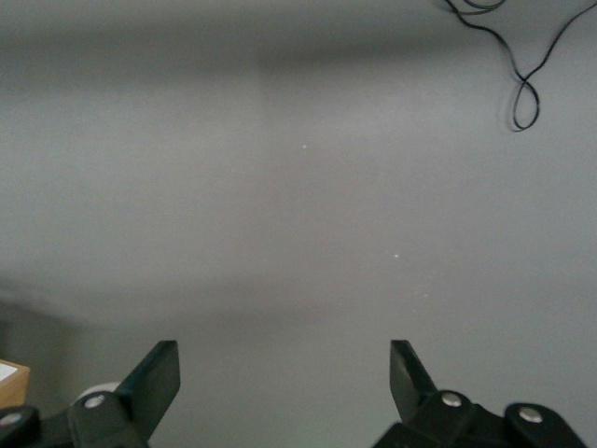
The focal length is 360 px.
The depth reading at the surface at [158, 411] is 5 inches.
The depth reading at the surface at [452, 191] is 23 inches.
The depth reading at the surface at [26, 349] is 26 inches.
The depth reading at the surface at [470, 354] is 25 inches.
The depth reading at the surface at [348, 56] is 22 inches.
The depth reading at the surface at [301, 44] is 22 inches.
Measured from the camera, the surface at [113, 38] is 22 inches away.
